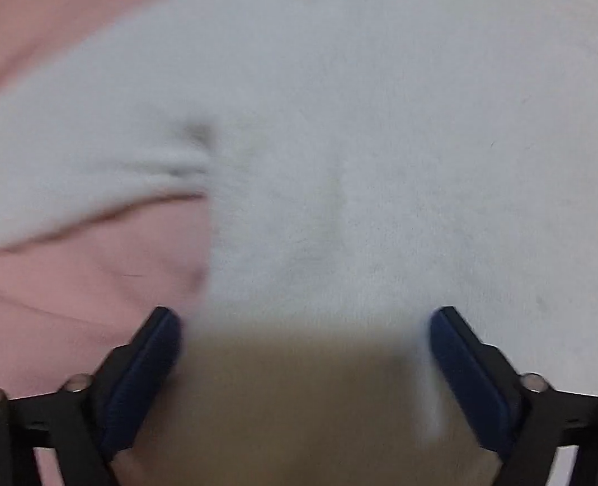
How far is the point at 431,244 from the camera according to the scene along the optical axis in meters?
0.107

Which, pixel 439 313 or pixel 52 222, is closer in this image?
pixel 439 313

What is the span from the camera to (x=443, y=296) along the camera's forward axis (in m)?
0.101

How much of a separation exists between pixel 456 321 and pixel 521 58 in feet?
0.475

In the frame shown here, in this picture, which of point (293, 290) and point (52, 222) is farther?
point (52, 222)

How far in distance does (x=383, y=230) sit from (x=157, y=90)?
12.2 cm

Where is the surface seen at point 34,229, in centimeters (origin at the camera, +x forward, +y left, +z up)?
(12.8, 12.5, 0.4)

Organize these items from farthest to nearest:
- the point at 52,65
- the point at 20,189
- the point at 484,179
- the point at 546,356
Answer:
1. the point at 52,65
2. the point at 20,189
3. the point at 484,179
4. the point at 546,356

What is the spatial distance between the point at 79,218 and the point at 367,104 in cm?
13.1

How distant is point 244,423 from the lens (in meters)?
0.097

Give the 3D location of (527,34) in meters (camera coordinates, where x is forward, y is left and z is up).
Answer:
(0.143, -0.137, 0.121)

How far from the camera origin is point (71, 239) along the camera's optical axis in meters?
0.125

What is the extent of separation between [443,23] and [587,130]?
0.093 metres

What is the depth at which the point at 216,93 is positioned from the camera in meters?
0.136

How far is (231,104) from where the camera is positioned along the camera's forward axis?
0.436 ft

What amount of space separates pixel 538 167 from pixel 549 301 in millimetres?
53

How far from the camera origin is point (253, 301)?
10.8cm

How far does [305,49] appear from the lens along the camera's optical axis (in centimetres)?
13.8

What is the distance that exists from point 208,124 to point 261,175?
36 millimetres

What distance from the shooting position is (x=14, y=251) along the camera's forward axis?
0.403 feet

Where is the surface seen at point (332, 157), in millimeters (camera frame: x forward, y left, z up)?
(119, -12, 30)

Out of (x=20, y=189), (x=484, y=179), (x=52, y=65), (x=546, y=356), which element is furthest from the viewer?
(x=52, y=65)

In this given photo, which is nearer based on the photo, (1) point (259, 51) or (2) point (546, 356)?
(2) point (546, 356)
